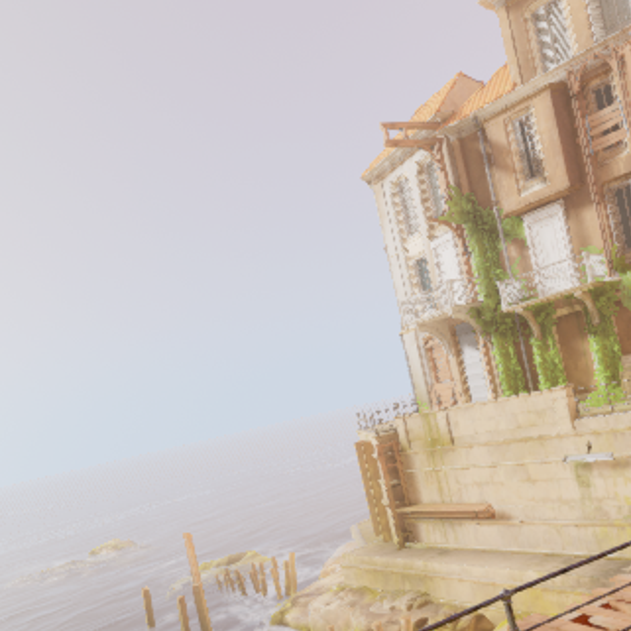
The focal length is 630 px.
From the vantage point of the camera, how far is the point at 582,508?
20436 mm

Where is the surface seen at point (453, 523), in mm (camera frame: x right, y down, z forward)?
(5565, 8558, 24576)

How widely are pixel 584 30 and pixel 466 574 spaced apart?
20641 millimetres

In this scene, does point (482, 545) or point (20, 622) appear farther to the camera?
point (20, 622)

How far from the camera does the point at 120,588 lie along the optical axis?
46.8 meters

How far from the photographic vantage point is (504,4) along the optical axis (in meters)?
28.3

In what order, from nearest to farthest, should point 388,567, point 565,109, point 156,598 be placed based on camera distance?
point 388,567 < point 565,109 < point 156,598

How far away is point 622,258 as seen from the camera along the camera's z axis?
2528cm

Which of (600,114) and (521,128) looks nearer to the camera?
(600,114)

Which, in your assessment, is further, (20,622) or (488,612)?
(20,622)

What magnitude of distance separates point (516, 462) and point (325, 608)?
10.5m

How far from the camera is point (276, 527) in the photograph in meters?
59.9

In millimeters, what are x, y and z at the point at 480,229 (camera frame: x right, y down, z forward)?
(7115, -3387, 28996)

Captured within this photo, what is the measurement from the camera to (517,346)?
28006 millimetres

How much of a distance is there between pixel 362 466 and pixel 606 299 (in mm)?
14141

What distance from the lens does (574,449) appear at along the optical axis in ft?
67.9

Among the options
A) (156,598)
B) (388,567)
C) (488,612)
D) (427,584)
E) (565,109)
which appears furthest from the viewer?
(156,598)

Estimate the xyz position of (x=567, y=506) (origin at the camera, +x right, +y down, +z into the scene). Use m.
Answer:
(8.52, 6.59, 20.87)

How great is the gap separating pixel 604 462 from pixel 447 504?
6.97 meters

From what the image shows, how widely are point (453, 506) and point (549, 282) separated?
10052 mm

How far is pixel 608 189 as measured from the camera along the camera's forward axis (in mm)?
25845

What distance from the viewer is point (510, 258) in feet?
92.9

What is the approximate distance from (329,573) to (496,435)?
1357cm
